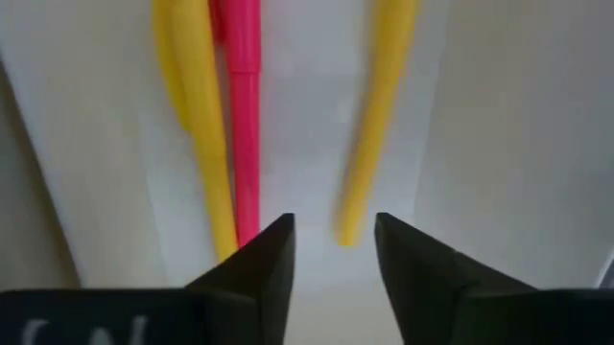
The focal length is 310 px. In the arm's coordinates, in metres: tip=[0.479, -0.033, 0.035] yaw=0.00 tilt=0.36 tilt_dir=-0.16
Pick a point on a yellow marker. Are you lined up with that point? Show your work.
Yellow marker: pixel (372, 114)
Where the gripper would land: (307, 192)
Error right in the picture ≈ 0.026 m
Error up in the picture ≈ 0.034 m
Picture right, in the arm's axes = (cos(yaw), sin(yaw)) = (cos(0.00), sin(0.00)) = (1.000, 0.000)
Picture up, in the arm's axes = (-sin(yaw), cos(yaw)) = (0.000, 1.000)
Move = error right × picture right + error up × picture up = 0.026 × (1.000, 0.000) + 0.034 × (0.000, 1.000) = (0.026, 0.034) m
New position = tip + move = (0.479, -0.033) + (0.026, 0.034) = (0.505, 0.001) m
Distance to move = √(0.026² + 0.034²) = 0.043 m
Lined up (within 0.02 m)? 0.043 ≥ 0.02, so no
